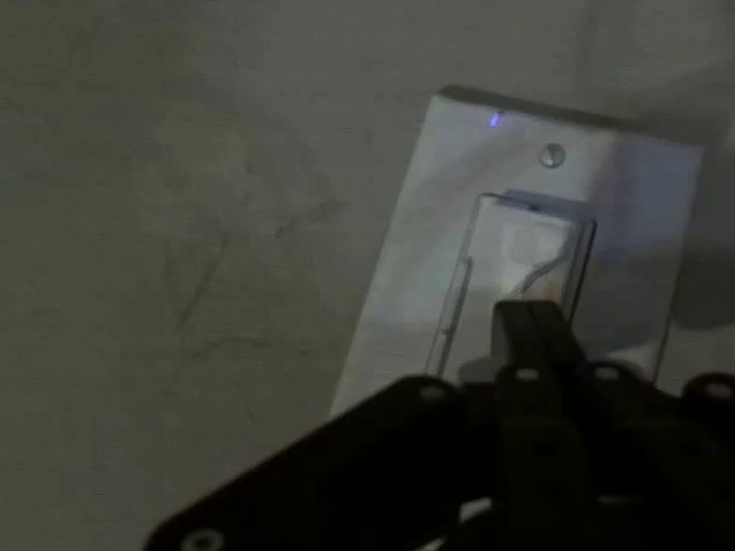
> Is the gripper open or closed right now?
It looks closed.
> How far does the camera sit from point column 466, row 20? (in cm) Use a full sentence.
Point column 466, row 20 appears at a camera distance of 21.6 cm.
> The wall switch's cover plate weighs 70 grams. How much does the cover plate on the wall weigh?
70 grams
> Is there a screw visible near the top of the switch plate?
Yes, there is.
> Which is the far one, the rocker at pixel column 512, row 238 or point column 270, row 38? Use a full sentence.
Between the rocker at pixel column 512, row 238 and point column 270, row 38, the greater distance from the camera belongs to point column 270, row 38.
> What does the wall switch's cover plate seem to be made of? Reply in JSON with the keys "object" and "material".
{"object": "switch cover plate", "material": "plastic"}
